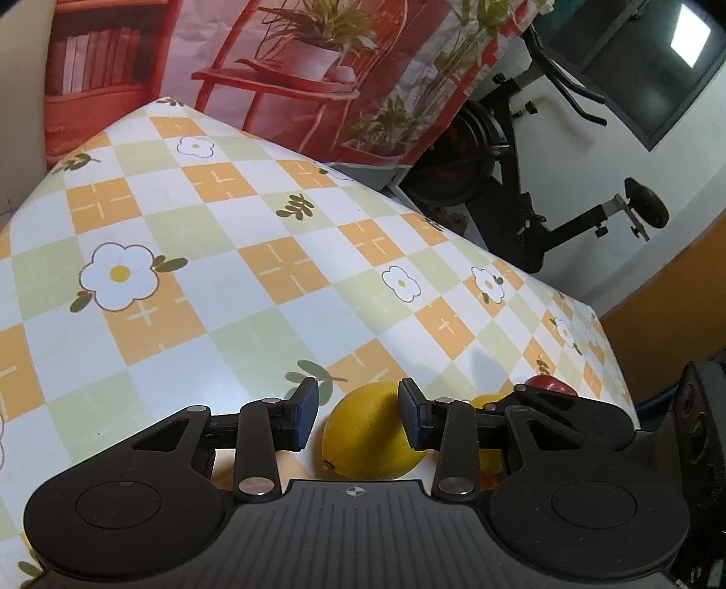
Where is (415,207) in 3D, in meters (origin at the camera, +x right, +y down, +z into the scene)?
(0.253, -0.419, 1.379)

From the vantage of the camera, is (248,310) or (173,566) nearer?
(173,566)

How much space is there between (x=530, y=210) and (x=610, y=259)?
55.2cm

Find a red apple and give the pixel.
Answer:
[551, 385]

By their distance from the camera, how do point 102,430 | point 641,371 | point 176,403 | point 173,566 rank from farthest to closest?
point 641,371
point 176,403
point 102,430
point 173,566

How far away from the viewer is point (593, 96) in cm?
68.3

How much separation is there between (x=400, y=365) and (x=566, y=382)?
0.913ft

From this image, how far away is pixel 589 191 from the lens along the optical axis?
44.53 inches

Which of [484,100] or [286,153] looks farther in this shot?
[484,100]

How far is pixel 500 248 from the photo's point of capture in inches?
50.39

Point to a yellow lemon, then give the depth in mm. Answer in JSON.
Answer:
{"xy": [370, 435], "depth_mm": 150}

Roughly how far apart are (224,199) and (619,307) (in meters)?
1.004

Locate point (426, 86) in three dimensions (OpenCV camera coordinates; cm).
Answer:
(21.9, -68.2, 87.7)

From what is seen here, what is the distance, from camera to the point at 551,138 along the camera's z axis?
116.8 cm

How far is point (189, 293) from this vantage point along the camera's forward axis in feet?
0.669

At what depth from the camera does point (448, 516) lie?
2.04 inches

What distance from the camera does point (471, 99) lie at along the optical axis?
1127mm

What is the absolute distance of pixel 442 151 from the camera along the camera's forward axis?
1.248 meters

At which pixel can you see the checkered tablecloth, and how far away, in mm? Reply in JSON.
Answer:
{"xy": [218, 254], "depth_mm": 233}

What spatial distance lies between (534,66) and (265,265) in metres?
1.291

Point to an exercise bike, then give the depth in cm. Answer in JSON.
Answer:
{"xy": [508, 204], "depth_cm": 117.0}
